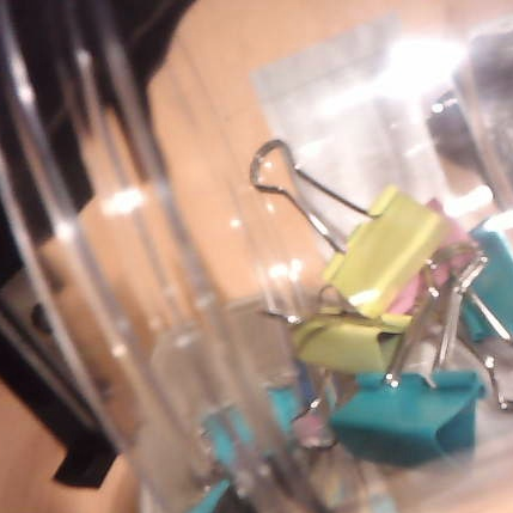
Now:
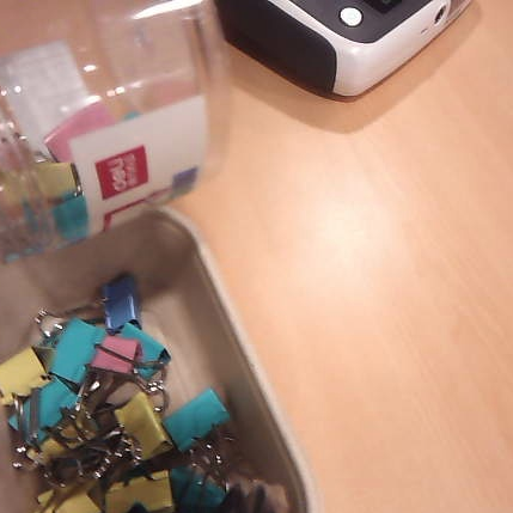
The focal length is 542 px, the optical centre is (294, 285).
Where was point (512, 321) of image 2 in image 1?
out of view
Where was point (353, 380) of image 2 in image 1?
out of view
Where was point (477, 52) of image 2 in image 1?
out of view
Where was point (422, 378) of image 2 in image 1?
out of view
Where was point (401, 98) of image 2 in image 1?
out of view
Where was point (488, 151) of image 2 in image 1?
out of view
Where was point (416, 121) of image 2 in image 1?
out of view
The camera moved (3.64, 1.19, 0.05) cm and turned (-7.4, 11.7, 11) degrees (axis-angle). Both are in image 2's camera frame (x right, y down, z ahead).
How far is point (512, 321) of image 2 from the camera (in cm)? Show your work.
Same point in image 1: out of view, so can't triangulate
Estimated depth ~ 27.7 cm
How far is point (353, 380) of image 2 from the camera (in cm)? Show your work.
Same point in image 1: out of view, so can't triangulate
Estimated depth ~ 26.2 cm
